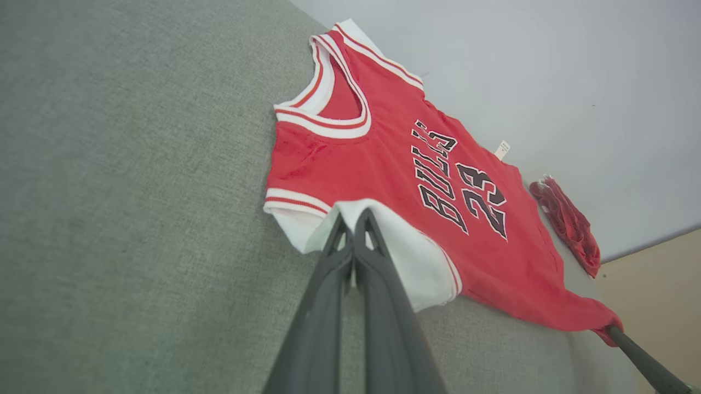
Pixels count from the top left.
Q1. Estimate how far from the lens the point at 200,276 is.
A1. 132 mm.

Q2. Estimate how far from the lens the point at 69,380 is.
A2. 93 mm.

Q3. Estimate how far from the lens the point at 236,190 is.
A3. 159 mm.

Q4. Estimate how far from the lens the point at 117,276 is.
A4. 114 mm.

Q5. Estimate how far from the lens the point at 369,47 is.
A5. 349 mm.

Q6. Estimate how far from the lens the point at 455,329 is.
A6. 215 mm.

